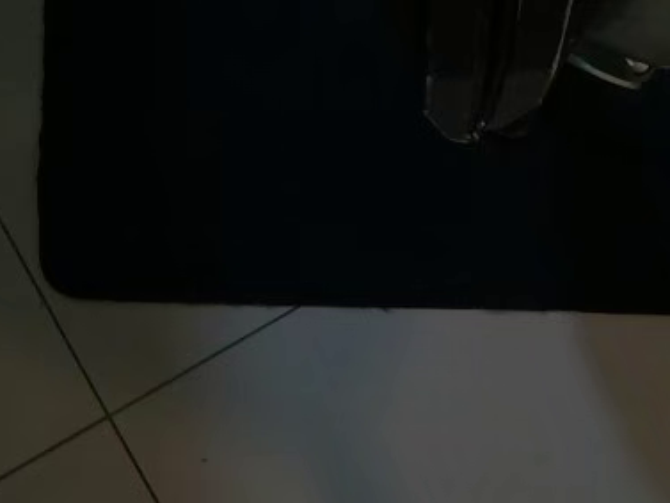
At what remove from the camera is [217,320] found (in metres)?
0.759

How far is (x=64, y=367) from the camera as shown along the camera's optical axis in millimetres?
804

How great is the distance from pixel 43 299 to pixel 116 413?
0.474 feet

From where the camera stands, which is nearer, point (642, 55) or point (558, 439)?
point (642, 55)

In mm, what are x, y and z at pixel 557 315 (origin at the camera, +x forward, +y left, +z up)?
(693, -224, -64)

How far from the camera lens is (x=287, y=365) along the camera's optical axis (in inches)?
29.81

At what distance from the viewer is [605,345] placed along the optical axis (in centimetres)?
68.2

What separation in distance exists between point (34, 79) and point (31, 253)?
18.5 cm

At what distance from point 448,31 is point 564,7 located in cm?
1.3

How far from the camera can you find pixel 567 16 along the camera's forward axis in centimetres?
7.4

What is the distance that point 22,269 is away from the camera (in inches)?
31.36

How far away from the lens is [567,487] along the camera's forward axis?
0.718m

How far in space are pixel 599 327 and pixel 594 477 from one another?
0.160m

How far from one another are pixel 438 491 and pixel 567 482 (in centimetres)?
13.5

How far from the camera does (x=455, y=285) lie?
0.701 meters

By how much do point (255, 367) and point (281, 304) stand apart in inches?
3.08

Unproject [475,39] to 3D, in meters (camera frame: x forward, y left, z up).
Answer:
(0.076, -0.016, 0.024)

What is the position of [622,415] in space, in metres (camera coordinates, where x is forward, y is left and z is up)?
(0.690, -0.290, -0.165)

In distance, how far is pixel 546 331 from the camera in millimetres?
701
